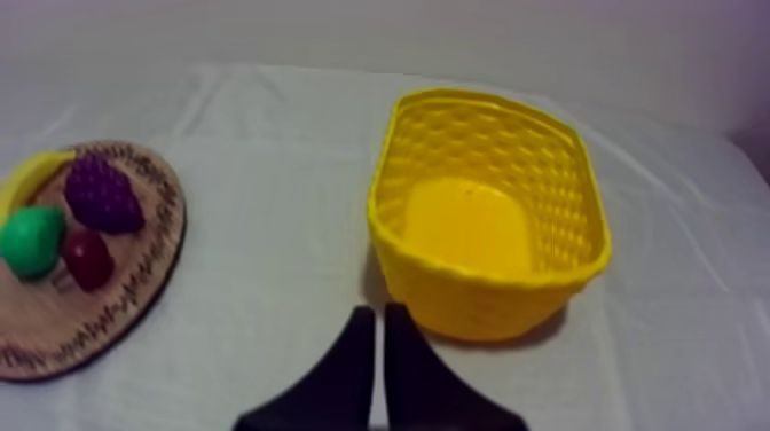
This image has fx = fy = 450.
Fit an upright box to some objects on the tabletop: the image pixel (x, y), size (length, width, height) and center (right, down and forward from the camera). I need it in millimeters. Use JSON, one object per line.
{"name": "yellow basket", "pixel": [486, 217], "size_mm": [219, 178, 104], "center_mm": [81, -2, 376]}

